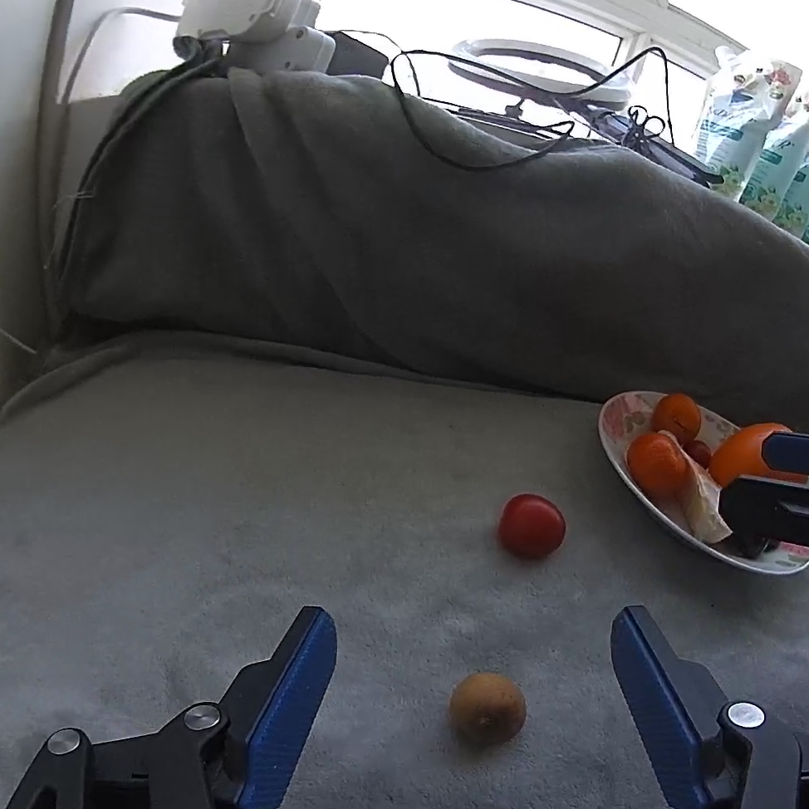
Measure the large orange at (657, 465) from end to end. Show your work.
Actual size ≈ 4.3 cm
Opposite edges: (637, 438), (679, 494)
Size in the image = √((679 − 637)² + (494 − 438)²) = 70 px
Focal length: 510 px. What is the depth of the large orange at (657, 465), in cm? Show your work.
Depth = focal length × actual size ÷ size in the image = 510 × 4.3 ÷ 70 = 31.3 cm
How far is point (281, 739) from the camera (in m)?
0.077
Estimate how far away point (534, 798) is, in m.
0.159
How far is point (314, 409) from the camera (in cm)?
30.1
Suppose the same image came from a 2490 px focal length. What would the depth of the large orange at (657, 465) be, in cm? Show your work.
Depth = focal length × actual size ÷ size in the image = 2490 × 4.3 ÷ 70 = 153.0 cm
